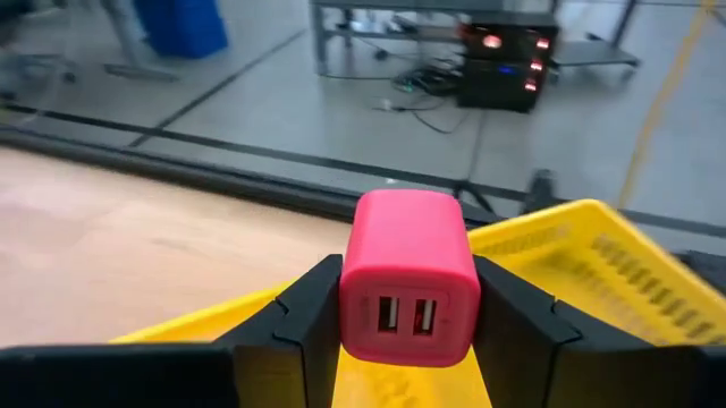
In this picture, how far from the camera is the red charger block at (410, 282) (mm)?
approximately 80 mm
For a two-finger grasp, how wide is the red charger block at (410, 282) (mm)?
approximately 29 mm
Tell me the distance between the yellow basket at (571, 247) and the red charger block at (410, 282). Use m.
approximately 0.21 m
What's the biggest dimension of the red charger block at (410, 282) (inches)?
approximately 2 in
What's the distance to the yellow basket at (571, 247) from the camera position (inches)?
approximately 10 in
